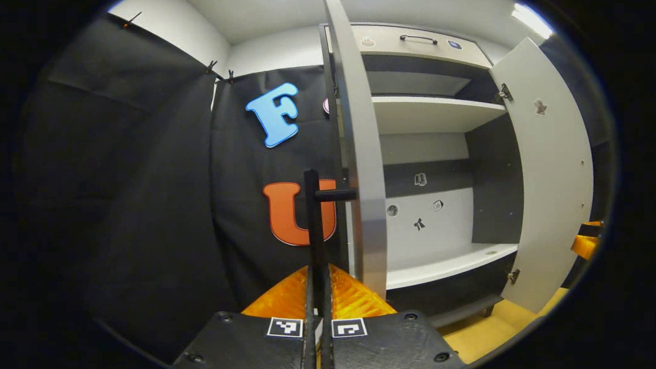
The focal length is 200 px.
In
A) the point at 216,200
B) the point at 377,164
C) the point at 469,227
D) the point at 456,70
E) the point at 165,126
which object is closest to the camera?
the point at 377,164

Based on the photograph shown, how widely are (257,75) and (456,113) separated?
92.0cm

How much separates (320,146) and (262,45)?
1428 millimetres

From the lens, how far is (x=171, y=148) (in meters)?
0.501

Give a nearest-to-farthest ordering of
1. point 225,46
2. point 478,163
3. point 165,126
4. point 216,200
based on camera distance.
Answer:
point 165,126 → point 478,163 → point 216,200 → point 225,46

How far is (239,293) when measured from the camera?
725 mm

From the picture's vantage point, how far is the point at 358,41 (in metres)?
0.343

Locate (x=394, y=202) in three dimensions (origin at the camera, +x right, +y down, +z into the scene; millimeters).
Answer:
(216, 66, 617)

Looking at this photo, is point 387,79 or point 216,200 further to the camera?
point 216,200

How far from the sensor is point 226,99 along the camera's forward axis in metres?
0.792

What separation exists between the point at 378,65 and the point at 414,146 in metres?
0.321

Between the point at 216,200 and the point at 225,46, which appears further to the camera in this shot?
the point at 225,46

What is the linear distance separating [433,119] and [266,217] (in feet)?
2.324

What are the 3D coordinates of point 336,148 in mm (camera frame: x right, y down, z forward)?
(14, -68, 322)

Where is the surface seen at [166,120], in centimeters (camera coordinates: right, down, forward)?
(-54.1, -24.1, 46.8)

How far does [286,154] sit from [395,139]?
17.28 inches

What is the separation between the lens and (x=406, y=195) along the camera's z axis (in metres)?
0.613

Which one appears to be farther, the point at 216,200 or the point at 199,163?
the point at 216,200

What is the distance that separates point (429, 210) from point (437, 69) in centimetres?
50.6

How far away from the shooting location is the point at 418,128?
0.528m

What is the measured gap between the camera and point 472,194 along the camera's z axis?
23.17 inches

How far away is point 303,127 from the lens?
2.648 feet

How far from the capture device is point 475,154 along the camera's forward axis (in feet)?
1.794
